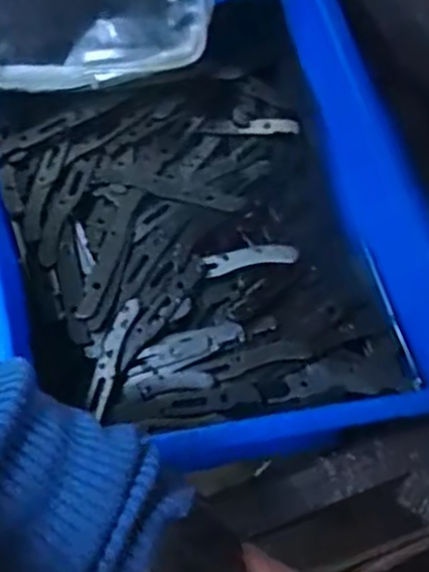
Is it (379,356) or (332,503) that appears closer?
(332,503)

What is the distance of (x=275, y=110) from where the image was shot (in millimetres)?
617

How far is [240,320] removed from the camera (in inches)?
21.82

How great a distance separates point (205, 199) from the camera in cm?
57.5

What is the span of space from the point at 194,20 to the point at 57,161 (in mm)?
153

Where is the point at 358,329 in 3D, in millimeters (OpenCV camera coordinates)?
(105, 32, 550)

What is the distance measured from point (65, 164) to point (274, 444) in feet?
0.932

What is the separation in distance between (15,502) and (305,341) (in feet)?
1.099

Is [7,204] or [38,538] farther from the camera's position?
[7,204]

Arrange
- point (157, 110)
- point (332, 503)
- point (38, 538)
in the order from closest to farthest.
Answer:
point (38, 538) < point (332, 503) < point (157, 110)

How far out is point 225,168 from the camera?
589 mm

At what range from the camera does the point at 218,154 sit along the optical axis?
0.603 metres

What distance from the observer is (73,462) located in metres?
0.263

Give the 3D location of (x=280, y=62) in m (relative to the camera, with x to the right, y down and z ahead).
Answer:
(0.056, -0.190, 0.641)

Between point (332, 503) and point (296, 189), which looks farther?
point (296, 189)

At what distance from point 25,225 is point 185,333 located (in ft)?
0.481

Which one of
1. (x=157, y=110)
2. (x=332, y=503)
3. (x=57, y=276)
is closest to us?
(x=332, y=503)

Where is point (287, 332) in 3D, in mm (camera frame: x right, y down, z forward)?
(54, 35, 554)

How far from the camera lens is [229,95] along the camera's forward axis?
0.613m

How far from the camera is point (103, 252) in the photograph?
1.858ft

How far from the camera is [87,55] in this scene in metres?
0.587

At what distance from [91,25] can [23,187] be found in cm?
13.5

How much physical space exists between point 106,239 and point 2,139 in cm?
11.6
